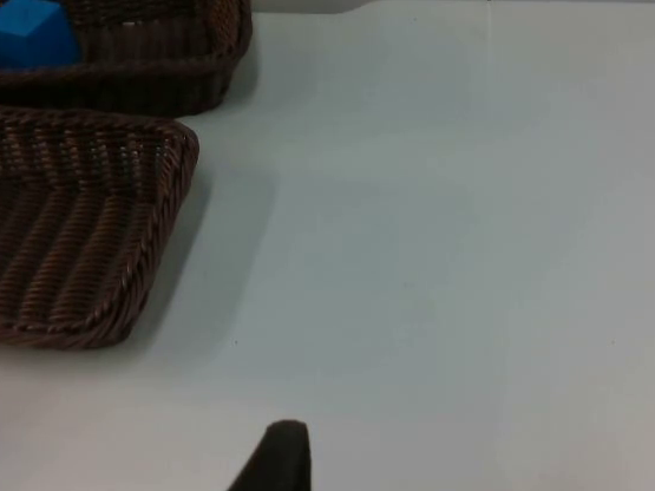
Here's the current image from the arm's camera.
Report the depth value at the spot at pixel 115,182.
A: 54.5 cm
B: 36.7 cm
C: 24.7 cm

A

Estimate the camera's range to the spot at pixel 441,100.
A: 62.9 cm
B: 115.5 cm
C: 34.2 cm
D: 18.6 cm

A

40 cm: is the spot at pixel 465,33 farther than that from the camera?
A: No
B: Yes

B

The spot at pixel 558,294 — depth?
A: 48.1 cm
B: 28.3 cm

A

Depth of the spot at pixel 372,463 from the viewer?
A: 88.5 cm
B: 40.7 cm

B

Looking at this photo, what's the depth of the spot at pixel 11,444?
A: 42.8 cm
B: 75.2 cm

A

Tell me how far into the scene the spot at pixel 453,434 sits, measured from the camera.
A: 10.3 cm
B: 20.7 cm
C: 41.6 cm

C

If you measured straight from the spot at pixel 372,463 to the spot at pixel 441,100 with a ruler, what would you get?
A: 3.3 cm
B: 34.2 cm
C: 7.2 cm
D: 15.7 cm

B

